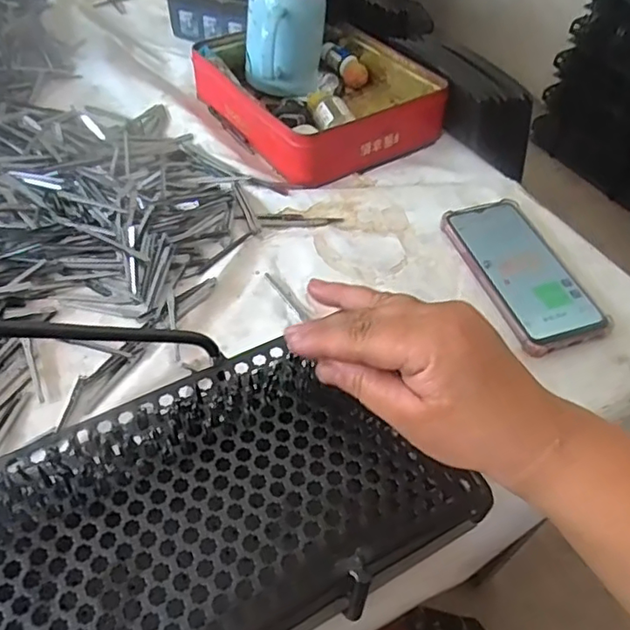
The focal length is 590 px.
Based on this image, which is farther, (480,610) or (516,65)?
(516,65)

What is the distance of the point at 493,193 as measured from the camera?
591 millimetres

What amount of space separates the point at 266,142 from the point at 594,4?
1079 millimetres

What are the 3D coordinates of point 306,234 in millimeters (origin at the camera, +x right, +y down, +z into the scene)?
(-8, -74, 545)

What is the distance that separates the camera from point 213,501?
0.302 metres

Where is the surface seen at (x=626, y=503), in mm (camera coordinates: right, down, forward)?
(145, 88, 277)

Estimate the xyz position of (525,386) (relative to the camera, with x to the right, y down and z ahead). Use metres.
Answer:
(0.101, 0.034, 0.284)

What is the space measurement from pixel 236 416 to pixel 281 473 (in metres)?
0.042

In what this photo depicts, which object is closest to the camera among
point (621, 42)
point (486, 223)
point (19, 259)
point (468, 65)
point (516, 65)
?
point (19, 259)

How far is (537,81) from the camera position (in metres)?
1.738

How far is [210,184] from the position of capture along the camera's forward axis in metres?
0.568

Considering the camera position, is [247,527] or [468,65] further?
[468,65]

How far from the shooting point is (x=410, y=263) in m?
0.529

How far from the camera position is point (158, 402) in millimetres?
339

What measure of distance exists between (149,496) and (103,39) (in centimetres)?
67.6

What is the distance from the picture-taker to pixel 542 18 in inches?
64.23

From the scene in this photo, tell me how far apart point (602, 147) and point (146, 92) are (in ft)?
3.929

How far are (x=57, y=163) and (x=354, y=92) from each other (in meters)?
0.357

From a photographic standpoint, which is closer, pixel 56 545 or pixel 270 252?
pixel 56 545

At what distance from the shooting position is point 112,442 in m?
0.317

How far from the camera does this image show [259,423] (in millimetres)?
332

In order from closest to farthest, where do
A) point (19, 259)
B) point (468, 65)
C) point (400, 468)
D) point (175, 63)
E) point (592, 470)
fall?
point (592, 470) → point (400, 468) → point (19, 259) → point (468, 65) → point (175, 63)

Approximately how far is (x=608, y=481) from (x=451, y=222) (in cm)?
31.8
